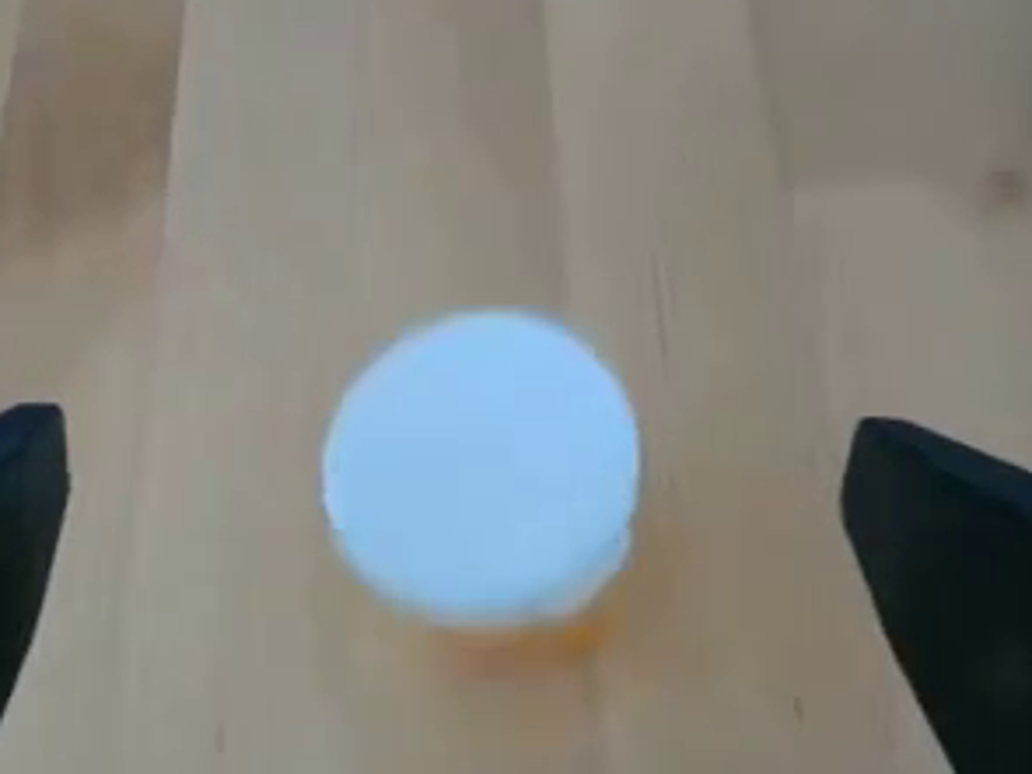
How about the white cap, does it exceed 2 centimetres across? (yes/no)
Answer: Yes.
